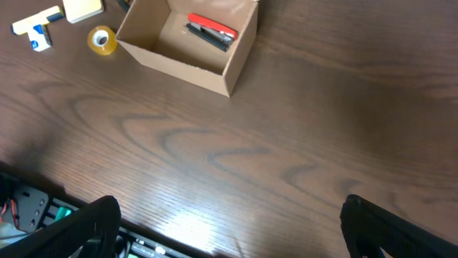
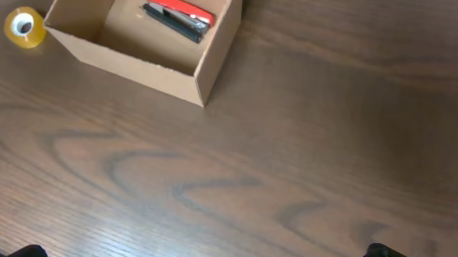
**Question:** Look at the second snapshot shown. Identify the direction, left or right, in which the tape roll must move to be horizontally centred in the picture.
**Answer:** Right.

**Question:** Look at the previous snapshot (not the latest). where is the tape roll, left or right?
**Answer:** Left.

